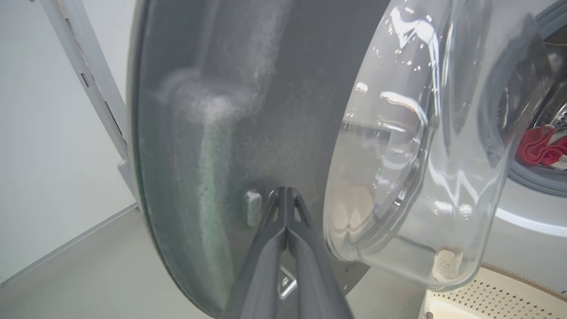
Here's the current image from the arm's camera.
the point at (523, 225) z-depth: 15.0 inches.
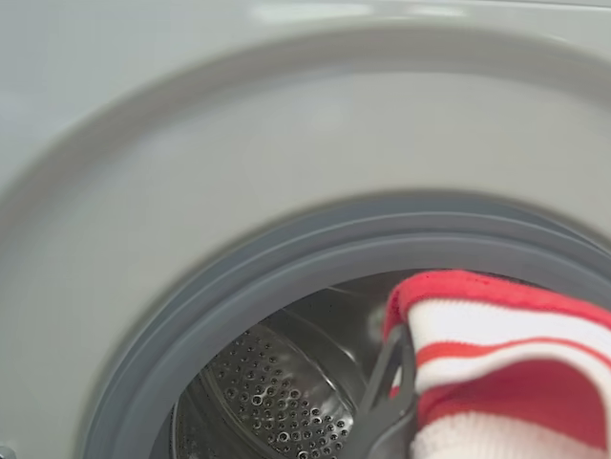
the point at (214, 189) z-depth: 7.1 inches.
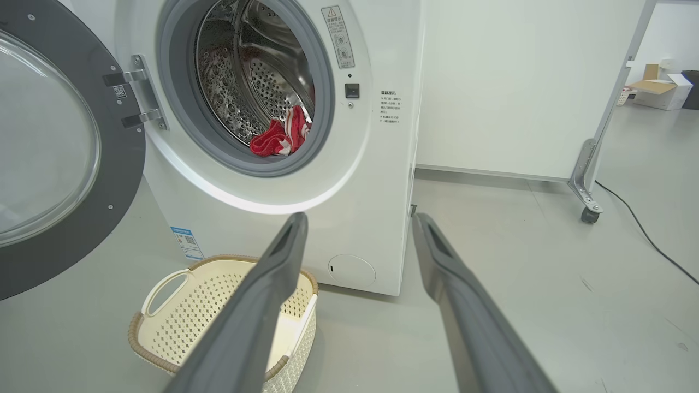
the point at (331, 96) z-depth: 16.0 inches.
